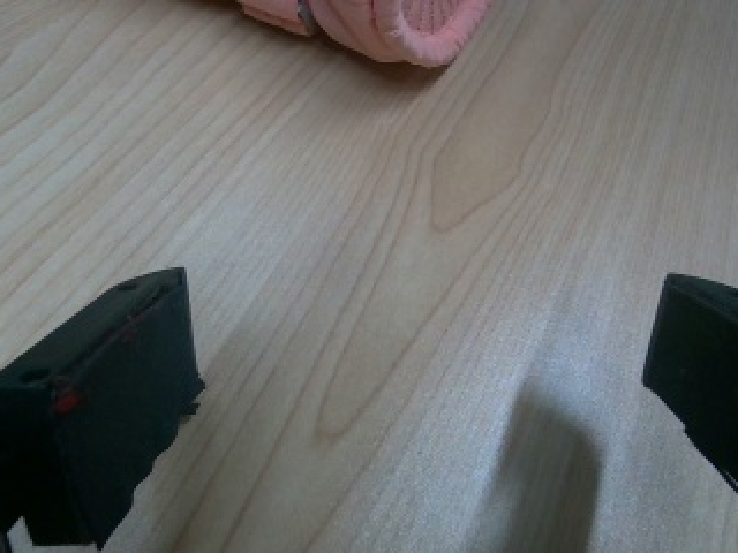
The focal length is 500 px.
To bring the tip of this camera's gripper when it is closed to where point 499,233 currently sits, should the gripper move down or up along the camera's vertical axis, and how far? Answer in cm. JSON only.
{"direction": "up", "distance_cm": 1.9}

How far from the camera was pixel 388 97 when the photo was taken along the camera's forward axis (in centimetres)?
15.0

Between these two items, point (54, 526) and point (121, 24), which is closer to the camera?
point (54, 526)

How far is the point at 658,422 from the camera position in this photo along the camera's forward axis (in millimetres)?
108

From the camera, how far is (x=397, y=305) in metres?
0.12

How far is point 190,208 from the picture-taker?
12.2 cm

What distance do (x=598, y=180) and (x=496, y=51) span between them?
0.195ft

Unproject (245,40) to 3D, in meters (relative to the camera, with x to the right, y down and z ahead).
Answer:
(-0.038, -0.074, 0.156)

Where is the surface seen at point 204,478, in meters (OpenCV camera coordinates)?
(-0.030, 0.037, 0.092)

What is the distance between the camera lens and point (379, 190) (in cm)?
13.2

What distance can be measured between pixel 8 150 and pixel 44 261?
1.42 inches

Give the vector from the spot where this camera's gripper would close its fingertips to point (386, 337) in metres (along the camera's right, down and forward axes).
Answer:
(-0.007, 0.006, -0.003)

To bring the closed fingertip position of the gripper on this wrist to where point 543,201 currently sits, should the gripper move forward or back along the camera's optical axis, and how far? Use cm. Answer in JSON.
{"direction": "forward", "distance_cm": 2.3}

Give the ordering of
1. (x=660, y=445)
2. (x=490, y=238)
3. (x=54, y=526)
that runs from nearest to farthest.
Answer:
(x=54, y=526) → (x=660, y=445) → (x=490, y=238)

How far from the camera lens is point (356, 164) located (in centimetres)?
13.6

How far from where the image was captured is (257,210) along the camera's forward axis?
0.407 ft

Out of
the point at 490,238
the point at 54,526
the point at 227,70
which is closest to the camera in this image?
the point at 54,526

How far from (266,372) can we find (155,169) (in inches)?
2.43

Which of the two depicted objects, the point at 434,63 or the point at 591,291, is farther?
the point at 434,63

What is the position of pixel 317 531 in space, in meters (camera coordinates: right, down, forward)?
(-0.009, 0.046, 0.090)

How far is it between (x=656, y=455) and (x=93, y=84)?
169 millimetres

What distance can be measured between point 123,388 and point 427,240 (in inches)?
3.11

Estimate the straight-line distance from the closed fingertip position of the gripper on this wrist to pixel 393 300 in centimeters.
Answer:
0.6

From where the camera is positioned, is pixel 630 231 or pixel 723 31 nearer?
pixel 630 231

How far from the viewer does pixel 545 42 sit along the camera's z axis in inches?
6.87

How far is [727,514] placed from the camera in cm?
10.0

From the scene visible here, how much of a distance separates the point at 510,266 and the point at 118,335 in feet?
0.30
